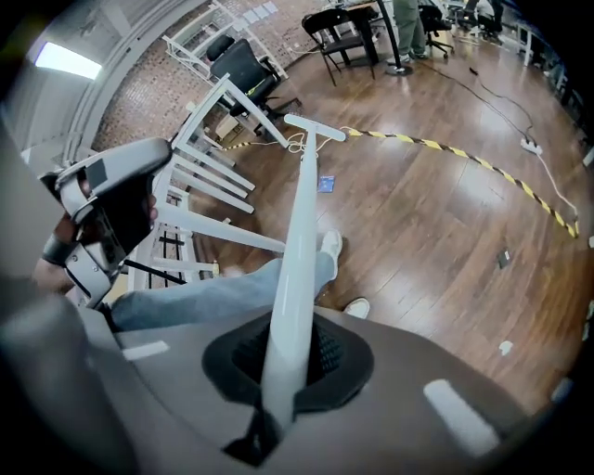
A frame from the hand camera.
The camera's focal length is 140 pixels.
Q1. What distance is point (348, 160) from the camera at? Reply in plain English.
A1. It's about 81.1 centimetres away.

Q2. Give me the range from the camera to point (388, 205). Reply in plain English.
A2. That's 63.4 centimetres.

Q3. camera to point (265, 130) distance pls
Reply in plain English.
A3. Point (265, 130) sits about 125.0 centimetres away.

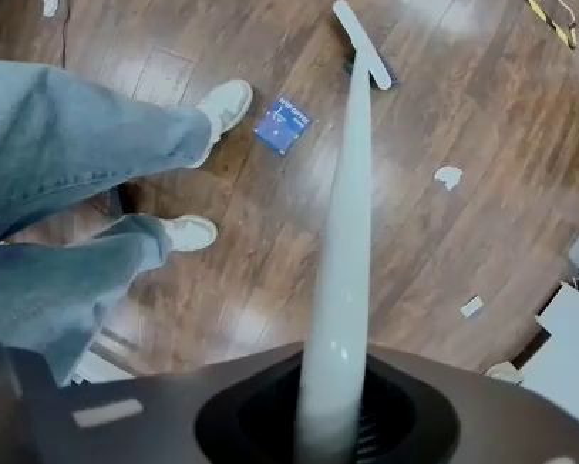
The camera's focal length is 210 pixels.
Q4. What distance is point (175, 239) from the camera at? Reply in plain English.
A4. It's about 58.6 centimetres away.

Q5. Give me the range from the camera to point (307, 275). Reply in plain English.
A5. That's 68.9 centimetres.

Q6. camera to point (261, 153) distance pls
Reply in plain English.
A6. Point (261, 153) sits about 55.9 centimetres away.

